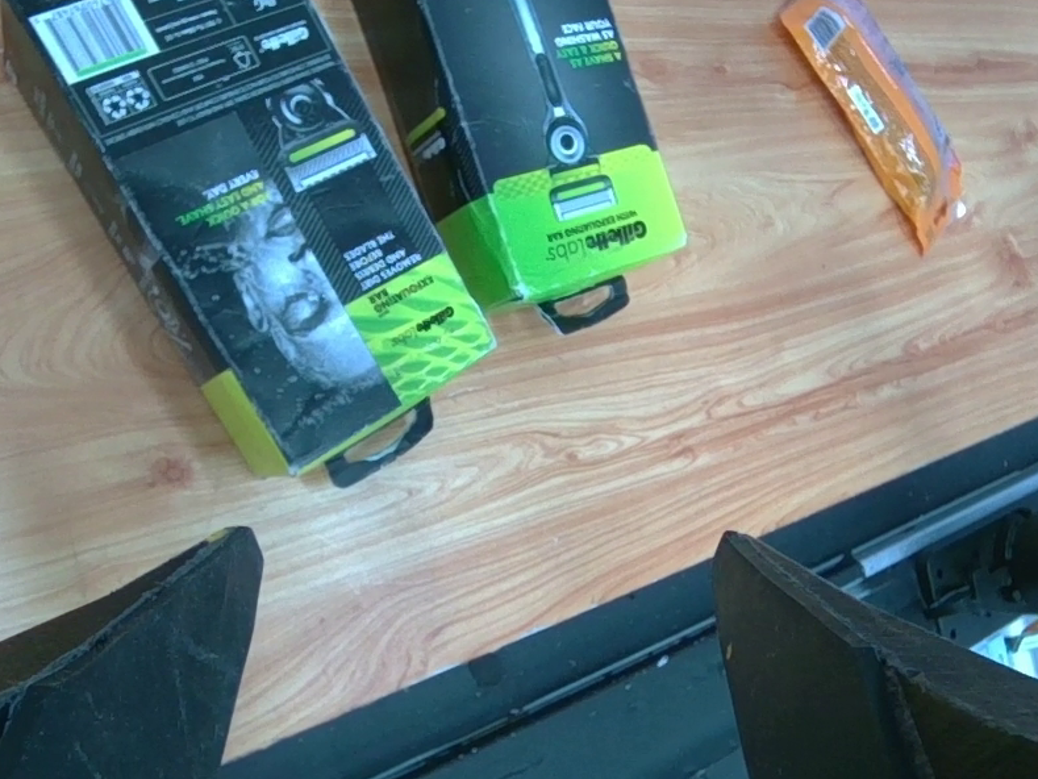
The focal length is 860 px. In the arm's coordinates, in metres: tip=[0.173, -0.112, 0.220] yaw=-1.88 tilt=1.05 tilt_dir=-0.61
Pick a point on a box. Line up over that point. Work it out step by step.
Box: at (176, 69)
Going straight down, the gripper lands at: (233, 535)
Offset right in the picture ≈ -0.038 m
Offset up in the picture ≈ 0.157 m
Picture right, in the arm's axes = (cos(yaw), sin(yaw)) = (cos(-1.88), sin(-1.88)) = (-0.304, -0.953)
Picture up, in the arm's axes = (-sin(yaw), cos(yaw)) = (0.953, -0.304)
Move = offset right × picture right + offset up × picture up = -0.038 × (-0.304, -0.953) + 0.157 × (0.953, -0.304) = (0.161, -0.012) m
Goal = tip + move = (0.173, -0.112) + (0.161, -0.012) = (0.334, -0.124) m
Distance to move = √(0.161² + (-0.012)²) = 0.161 m
Already lined up (within 0.02 m)? 0.161 ≥ 0.02, so no
